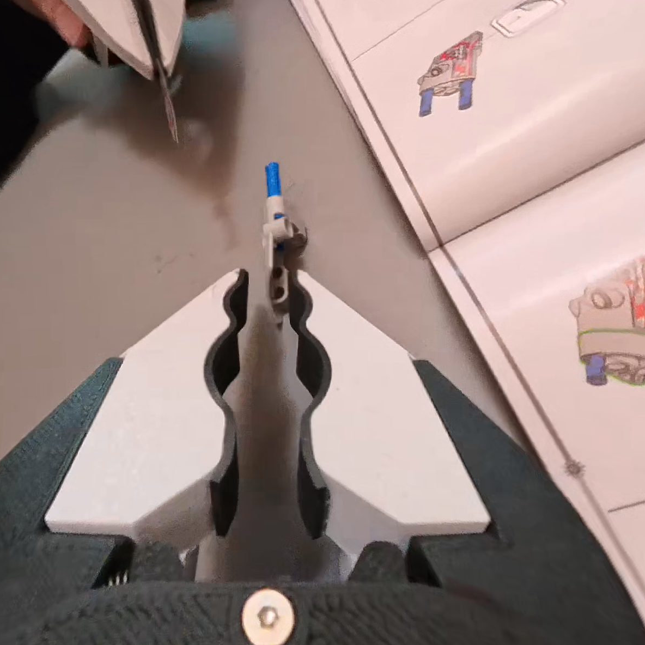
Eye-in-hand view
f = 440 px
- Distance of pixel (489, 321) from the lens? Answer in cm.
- 11.9 cm.
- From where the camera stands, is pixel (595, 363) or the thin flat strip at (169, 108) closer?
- Pixel (595, 363).
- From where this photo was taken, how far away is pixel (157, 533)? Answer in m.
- 0.063 m.
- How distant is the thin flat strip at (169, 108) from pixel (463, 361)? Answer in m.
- 0.132 m.
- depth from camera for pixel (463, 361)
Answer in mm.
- 132 mm.
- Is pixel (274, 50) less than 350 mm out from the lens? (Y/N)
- Y.
